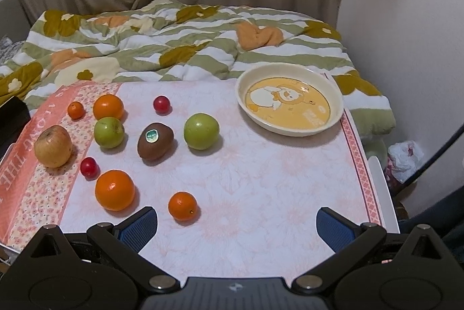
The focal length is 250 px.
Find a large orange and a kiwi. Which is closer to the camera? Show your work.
Large orange: at (114, 186), depth ≈ 29.9 cm
Kiwi: at (156, 141), depth ≈ 35.3 cm
Comparison: 29.9 < 35.3
Closer to the camera: large orange
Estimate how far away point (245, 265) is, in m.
0.279
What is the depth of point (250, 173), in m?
0.365
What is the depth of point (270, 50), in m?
0.958
